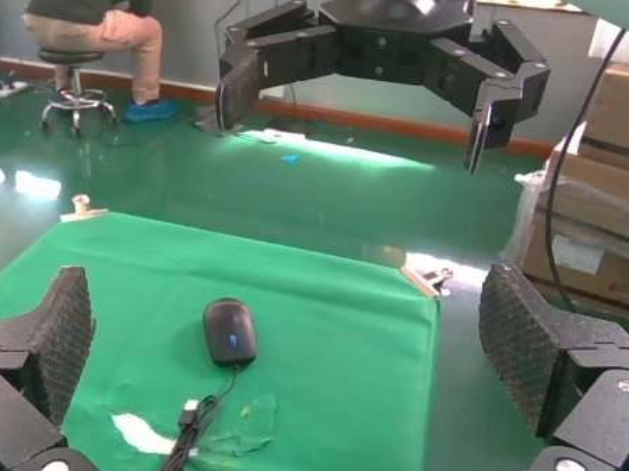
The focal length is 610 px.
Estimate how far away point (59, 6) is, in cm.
364.7
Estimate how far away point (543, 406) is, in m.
0.123
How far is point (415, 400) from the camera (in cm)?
71.2
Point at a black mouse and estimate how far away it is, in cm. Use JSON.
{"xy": [229, 331], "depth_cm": 75.5}
